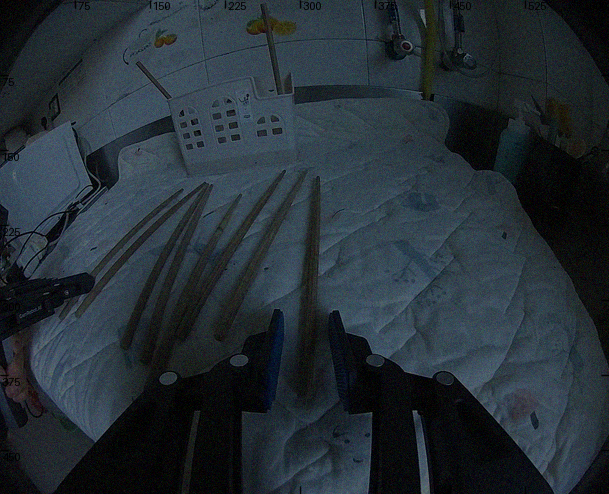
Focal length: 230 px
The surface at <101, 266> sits 19.2 centimetres from the camera.
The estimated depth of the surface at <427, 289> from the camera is 13.9 centimetres.
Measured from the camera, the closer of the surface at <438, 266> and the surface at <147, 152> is the surface at <438, 266>.
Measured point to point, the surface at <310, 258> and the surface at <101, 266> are 23.5 centimetres apart.
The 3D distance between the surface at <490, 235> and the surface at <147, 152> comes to 66.6 centimetres.
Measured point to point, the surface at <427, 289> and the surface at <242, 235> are 15.3 centimetres apart.
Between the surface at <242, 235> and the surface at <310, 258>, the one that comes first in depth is the surface at <310, 258>.
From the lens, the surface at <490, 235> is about 17.0 centimetres away.
